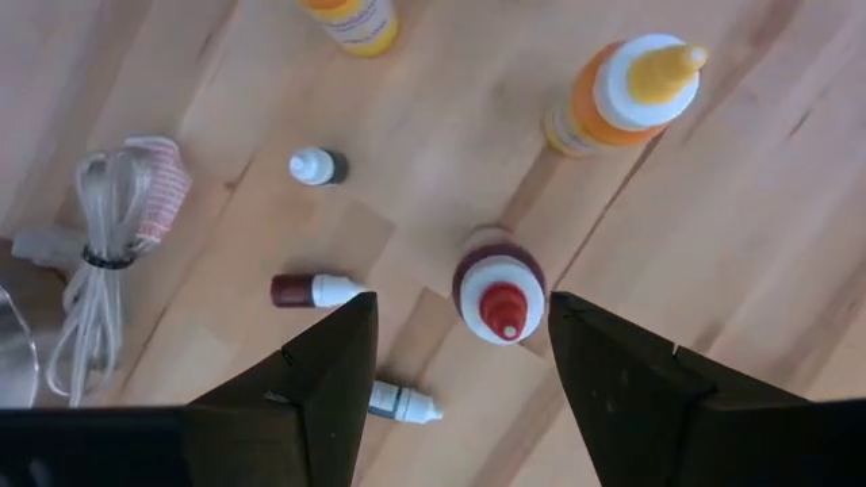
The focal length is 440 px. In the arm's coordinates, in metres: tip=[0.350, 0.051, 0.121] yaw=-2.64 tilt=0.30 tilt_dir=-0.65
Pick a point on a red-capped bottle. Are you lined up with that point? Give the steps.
Red-capped bottle: at (499, 292)
Going straight down, the gripper lands at: (475, 289)
Offset right in the image ≈ 0.008 m
Offset up in the image ≈ -0.001 m
Image right, in the arm's axes = (cos(yaw), sin(yaw)) = (cos(-2.64), sin(-2.64)) = (-0.877, -0.481)
Image up, in the arm's axes = (-sin(yaw), cos(yaw)) = (0.481, -0.877)
Move = offset right * image right + offset up * image up = 0.008 * (-0.877, -0.481) + (-0.001) * (0.481, -0.877) = (-0.007, -0.003) m
Target = tip + move = (0.350, 0.051) + (-0.007, -0.003) = (0.343, 0.048) m
Distance to move = sqrt((-0.007)^2 + (-0.003)^2) = 0.008 m
Lined up (within 0.02 m)? 0.008 < 0.02, so yes
